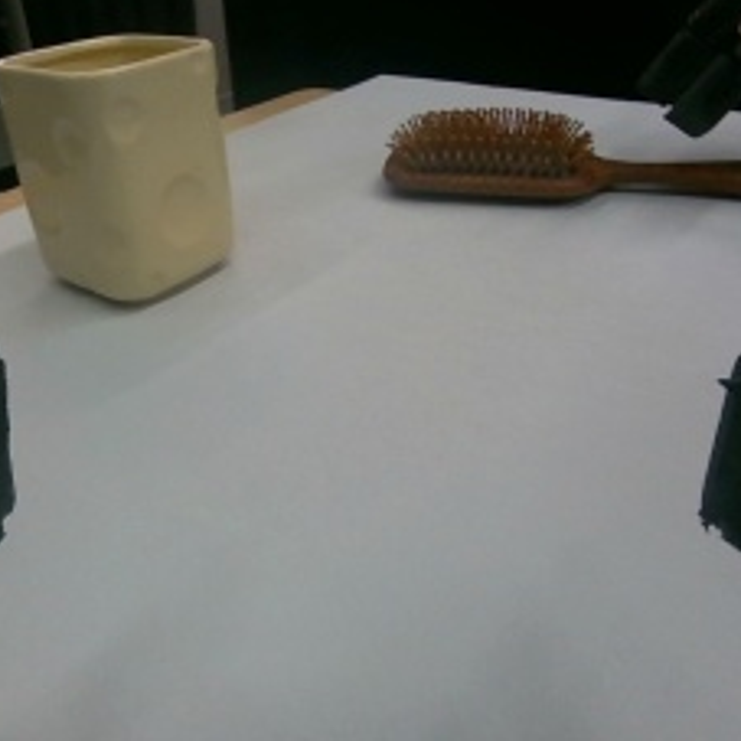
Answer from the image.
how far between the brush at column 510, row 155 and the cup at column 119, row 161
In mm, please. No need to be exact. Just the number.
233
Which would the camera see as farther away: the brush at column 510, row 155 or the cup at column 119, row 161?
brush
Could a parallel gripper set to 50 millimetres close around the cup at column 119, row 161? Reply YES or NO.
NO.
